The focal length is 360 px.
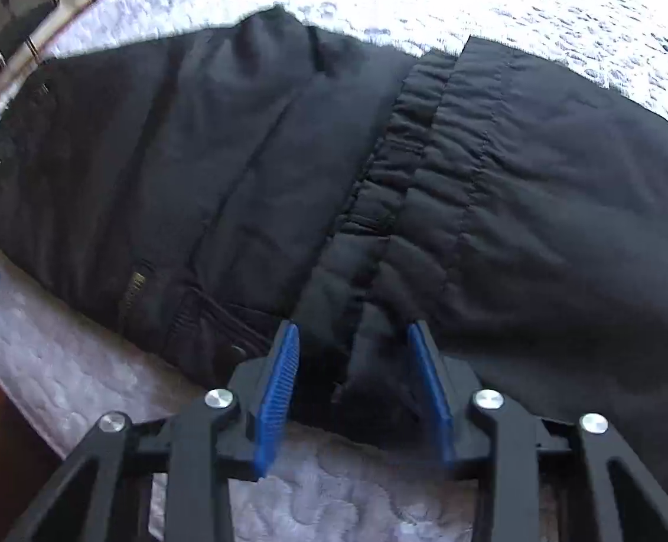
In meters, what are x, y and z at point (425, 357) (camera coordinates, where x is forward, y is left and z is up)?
(0.098, -0.025, -0.024)

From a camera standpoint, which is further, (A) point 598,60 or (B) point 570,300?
(A) point 598,60

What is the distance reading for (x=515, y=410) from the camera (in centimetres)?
6.9

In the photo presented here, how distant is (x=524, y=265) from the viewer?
131 millimetres

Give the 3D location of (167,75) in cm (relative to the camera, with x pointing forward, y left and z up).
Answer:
(22.7, 13.0, 14.7)

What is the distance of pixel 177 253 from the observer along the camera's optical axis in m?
0.19

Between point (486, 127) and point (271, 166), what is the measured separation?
11.9 centimetres

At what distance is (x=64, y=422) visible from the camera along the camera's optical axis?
0.18 metres

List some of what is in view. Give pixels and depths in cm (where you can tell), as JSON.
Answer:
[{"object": "elastic waistband", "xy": [408, 134]}, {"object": "bare quilted mattress", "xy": [361, 534], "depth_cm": 14.8}]

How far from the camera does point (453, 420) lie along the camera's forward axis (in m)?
0.07

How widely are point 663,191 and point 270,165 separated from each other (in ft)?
0.72

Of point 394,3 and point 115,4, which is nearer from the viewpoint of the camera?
point 394,3

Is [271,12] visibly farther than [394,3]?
No

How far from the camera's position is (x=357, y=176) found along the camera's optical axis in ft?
0.60

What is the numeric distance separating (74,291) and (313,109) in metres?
0.19

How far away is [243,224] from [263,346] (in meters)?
0.07

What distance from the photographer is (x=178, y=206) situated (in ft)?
0.66

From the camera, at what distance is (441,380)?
8.6 cm
